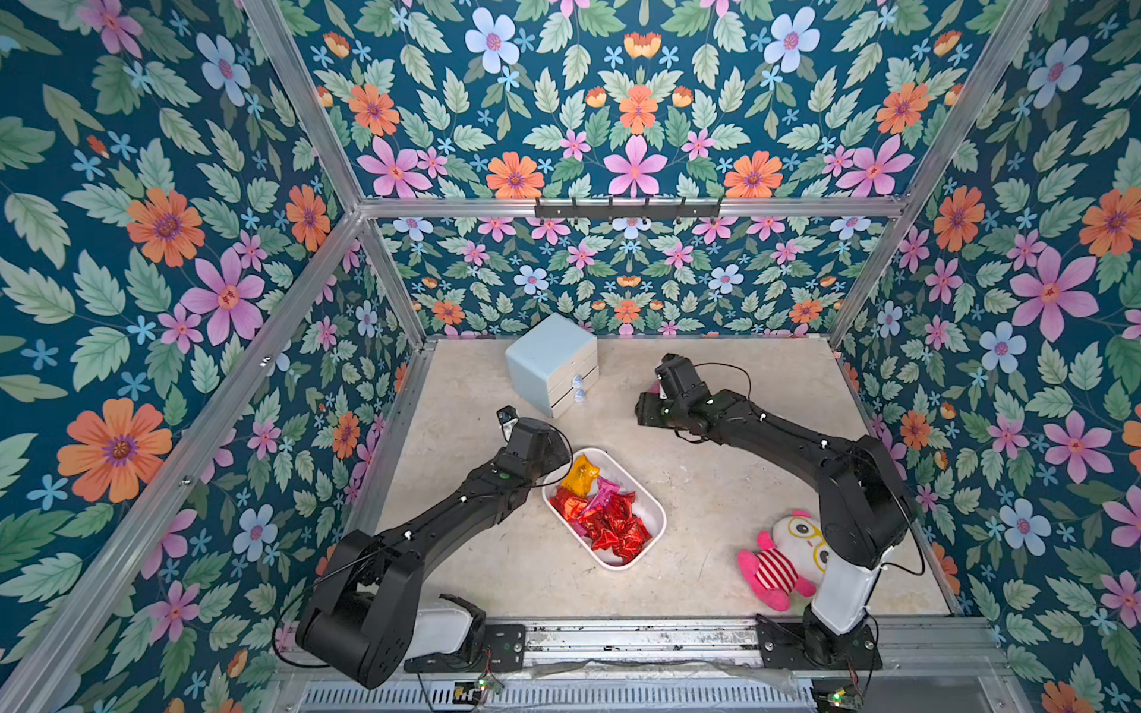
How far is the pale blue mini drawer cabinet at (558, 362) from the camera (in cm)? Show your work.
True span ≈ 20.2 cm
Endpoints: (527, 392), (588, 331)
Span in pixels = √((588 − 527)² + (392 − 331)²) = 86 px
Focal length ≈ 440 px
Depth = focal length × true span / span in pixels = 440 × 20.2 / 86 = 103.3 cm
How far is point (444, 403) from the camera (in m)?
1.093
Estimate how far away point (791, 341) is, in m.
1.246
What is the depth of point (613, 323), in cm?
123.4
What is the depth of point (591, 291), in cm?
115.1
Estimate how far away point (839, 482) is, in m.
0.481
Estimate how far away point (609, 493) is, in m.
0.894
